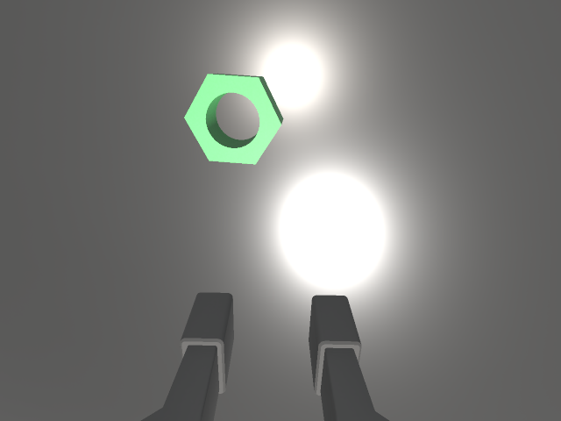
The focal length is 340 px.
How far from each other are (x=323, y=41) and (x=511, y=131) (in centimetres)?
8.6

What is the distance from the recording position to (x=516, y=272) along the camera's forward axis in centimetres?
16.6

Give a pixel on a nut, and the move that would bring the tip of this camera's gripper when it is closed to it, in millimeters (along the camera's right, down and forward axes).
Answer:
(210, 127), offset (-25, -62, 42)

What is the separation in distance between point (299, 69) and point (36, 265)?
16.6cm

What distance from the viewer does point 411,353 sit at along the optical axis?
0.189 m

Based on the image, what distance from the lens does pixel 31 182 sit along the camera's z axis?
163 millimetres

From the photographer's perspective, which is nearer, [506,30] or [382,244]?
[506,30]

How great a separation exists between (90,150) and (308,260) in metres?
0.113

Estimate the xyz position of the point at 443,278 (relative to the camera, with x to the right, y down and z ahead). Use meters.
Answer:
(0.080, 0.034, 0.170)

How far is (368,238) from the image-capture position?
164 millimetres

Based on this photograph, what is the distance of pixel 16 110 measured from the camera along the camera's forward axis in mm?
150

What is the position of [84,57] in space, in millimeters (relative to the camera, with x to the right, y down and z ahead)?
(-80, -62, 140)

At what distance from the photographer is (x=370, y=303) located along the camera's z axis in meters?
0.178

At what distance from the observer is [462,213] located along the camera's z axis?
15.7 cm

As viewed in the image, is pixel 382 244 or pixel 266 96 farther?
pixel 382 244

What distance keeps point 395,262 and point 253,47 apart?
0.117 m

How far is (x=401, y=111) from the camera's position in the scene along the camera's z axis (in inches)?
5.56

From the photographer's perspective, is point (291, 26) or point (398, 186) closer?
point (291, 26)
